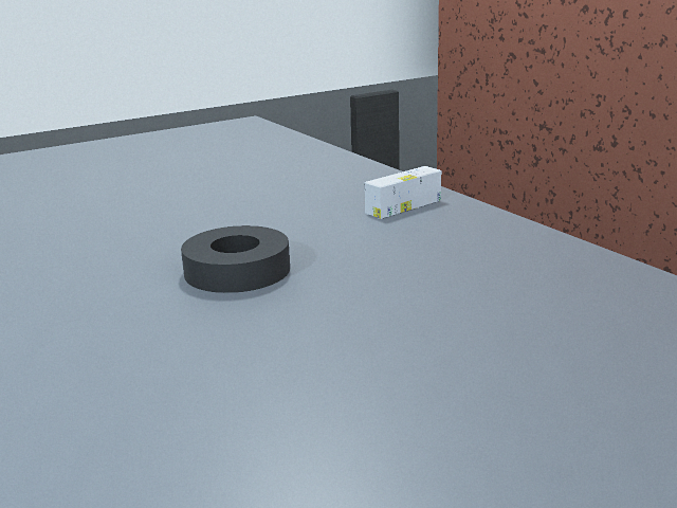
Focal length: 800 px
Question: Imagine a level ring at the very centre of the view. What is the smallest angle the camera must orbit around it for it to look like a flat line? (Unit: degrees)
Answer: approx. 22°

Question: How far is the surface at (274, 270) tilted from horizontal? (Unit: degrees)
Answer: approx. 90°

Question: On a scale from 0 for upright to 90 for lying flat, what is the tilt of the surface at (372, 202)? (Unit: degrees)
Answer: approx. 0°

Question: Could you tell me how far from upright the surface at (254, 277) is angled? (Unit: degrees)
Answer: approx. 0°

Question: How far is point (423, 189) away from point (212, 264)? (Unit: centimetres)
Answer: approx. 21.0 centimetres

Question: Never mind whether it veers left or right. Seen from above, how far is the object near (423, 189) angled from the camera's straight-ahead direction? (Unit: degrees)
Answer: approx. 53°

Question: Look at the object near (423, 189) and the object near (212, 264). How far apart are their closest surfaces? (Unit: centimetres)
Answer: approx. 10.0 centimetres

